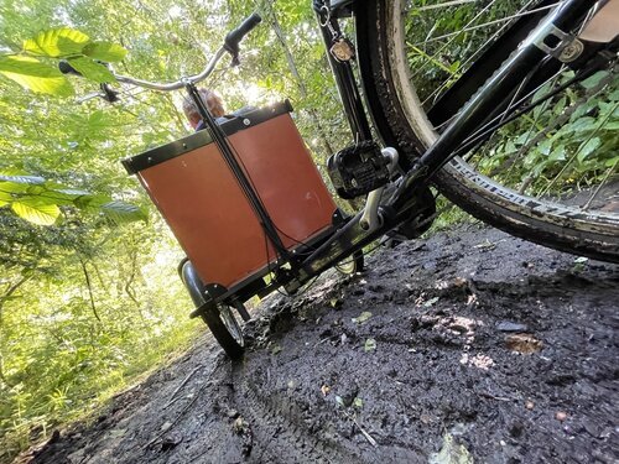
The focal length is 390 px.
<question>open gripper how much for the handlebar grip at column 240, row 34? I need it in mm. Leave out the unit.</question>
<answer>30</answer>
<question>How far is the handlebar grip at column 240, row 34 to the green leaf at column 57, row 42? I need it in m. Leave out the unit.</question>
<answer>0.618</answer>
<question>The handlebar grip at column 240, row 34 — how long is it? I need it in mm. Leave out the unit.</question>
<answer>124</answer>
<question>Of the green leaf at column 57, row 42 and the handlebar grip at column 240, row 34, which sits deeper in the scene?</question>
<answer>handlebar grip</answer>
